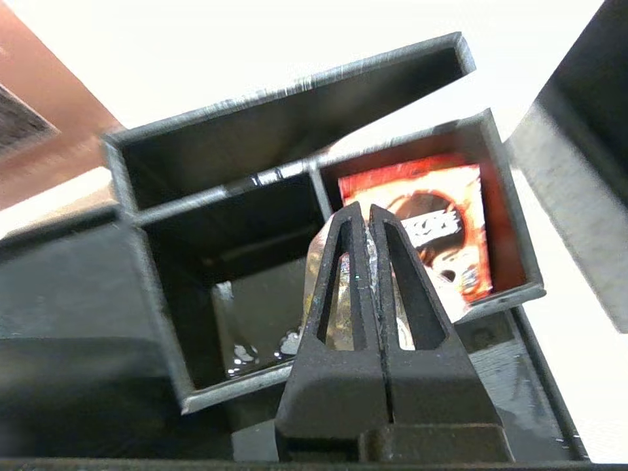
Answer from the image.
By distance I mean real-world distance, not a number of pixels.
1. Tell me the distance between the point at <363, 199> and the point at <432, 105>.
The vector from the point at <363, 199> to the point at <432, 105> has a length of 5.2cm.
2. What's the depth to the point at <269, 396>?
The depth of the point at <269, 396> is 23.2cm.
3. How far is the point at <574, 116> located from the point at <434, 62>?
A straight line from the point at <574, 116> to the point at <434, 62> would be 11.6cm long.
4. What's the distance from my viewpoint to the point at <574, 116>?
The z-distance from the camera to the point at <574, 116> is 24.7cm.
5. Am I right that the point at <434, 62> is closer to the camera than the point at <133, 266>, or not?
yes
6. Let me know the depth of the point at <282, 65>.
Seen from the camera, the point at <282, 65> lies at a depth of 29.3cm.
